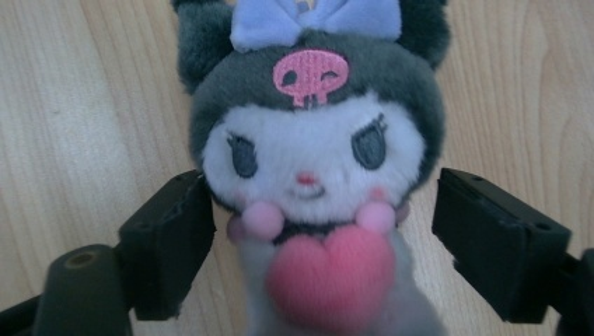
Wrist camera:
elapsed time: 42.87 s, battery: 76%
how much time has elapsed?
42.87 s have elapsed.
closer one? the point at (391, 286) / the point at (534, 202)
point at (391, 286)
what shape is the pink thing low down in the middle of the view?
a heart
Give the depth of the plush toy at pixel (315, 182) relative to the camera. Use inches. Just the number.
2.5
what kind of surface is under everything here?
it's a light surface with a wood grain look.
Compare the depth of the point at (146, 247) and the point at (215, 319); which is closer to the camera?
point at (146, 247)
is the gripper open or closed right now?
the gripper is open, with a wide gap between its two fingers.
